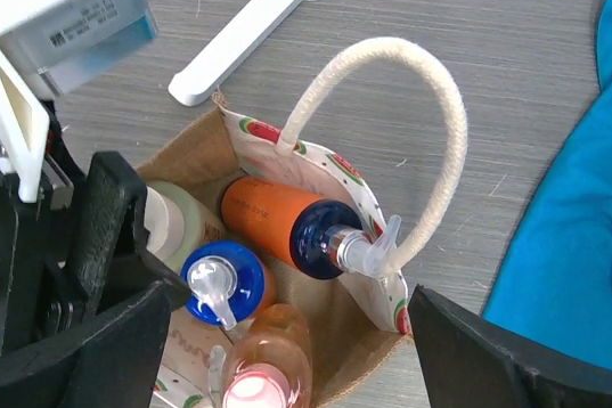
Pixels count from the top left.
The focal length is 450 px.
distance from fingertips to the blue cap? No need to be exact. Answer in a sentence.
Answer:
The gap is 6 inches.
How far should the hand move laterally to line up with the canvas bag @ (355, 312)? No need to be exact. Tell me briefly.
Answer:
2 inches right, approximately.
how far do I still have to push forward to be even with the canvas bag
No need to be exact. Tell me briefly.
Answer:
5 inches.
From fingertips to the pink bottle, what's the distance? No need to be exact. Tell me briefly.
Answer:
Looks like 4 inches.
